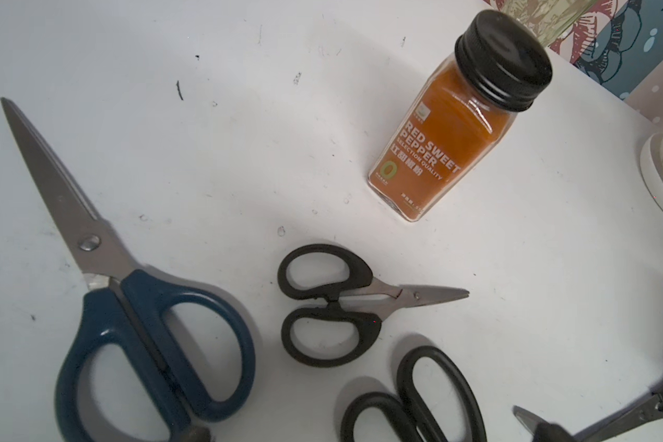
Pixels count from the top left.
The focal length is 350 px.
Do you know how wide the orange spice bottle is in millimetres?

42mm

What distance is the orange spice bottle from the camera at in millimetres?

148mm

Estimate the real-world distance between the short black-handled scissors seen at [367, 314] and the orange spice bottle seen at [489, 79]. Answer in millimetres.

119mm

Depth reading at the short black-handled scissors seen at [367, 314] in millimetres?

186mm

